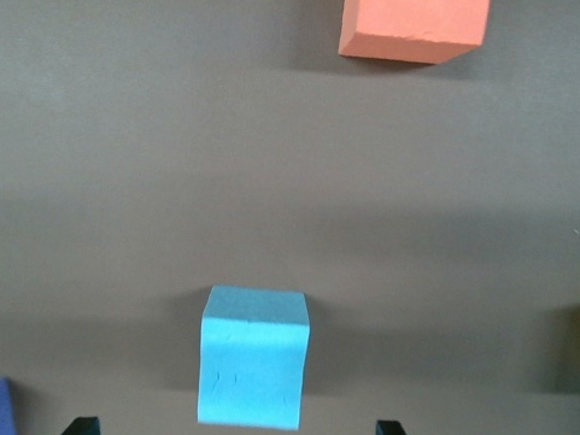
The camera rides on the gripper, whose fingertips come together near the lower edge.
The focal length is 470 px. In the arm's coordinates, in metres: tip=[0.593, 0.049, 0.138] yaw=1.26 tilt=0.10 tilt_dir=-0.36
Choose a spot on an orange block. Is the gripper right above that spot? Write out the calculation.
Orange block: pixel (403, 15)
Where the gripper would land: (251, 338)
Gap right in the picture ≈ 0.072 m
Gap up in the picture ≈ 0.158 m
Picture right, in the arm's axes = (cos(yaw), sin(yaw)) = (cos(1.26), sin(1.26)) = (0.306, 0.952)
Picture up, in the arm's axes = (-sin(yaw), cos(yaw)) = (-0.952, 0.306)
Move = gap right × picture right + gap up × picture up = 0.072 × (0.306, 0.952) + 0.158 × (-0.952, 0.306) = (-0.128, 0.117) m
Goal = tip + move = (0.593, 0.049) + (-0.128, 0.117) = (0.465, 0.166) m
Distance to move = √((-0.128)² + 0.117²) = 0.173 m
Lined up (within 0.02 m)? 0.173 ≥ 0.02, so no
